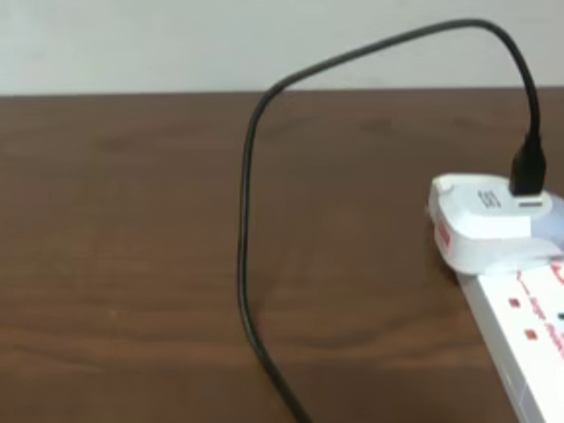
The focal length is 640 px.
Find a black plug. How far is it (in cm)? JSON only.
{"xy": [529, 160], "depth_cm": 34.3}
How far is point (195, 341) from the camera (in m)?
0.34
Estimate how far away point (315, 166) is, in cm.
49.4
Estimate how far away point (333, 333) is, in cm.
34.0
